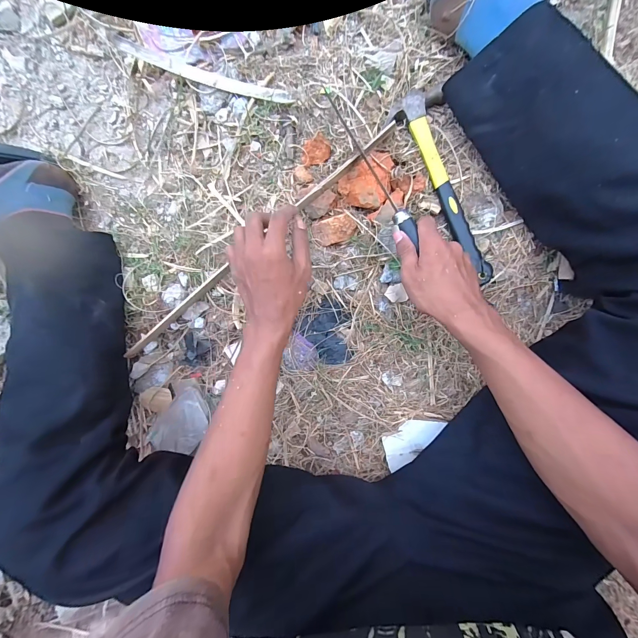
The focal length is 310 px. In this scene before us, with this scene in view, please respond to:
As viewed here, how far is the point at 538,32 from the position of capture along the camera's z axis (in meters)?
0.33

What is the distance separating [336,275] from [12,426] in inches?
16.09

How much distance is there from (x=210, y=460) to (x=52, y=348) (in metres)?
0.26

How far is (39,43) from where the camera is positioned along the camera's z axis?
48.8cm

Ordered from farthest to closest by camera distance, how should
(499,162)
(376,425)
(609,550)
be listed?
1. (376,425)
2. (499,162)
3. (609,550)

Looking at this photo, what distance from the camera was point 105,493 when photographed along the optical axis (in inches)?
12.50

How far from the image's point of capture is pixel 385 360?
1.441 ft

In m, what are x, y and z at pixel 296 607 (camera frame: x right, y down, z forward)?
(-0.023, 0.294, 0.312)

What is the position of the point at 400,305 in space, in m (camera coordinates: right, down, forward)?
(0.114, -0.019, 0.424)

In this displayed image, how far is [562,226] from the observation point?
1.102ft

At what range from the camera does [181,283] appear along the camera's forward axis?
18.24 inches

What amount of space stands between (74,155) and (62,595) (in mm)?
562

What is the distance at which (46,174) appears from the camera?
43.5cm

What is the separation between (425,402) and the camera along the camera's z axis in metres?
0.42

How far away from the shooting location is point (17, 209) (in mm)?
397

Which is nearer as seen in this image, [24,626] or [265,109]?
[265,109]

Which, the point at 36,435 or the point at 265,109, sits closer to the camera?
the point at 36,435

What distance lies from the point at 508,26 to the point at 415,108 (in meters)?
0.12

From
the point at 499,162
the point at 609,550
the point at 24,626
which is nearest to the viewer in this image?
the point at 609,550

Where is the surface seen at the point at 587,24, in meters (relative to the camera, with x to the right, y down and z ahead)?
(0.337, -0.370, 0.384)

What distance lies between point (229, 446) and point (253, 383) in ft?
0.20

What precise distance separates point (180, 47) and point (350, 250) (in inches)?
15.75

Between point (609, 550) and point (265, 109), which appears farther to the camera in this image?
point (265, 109)
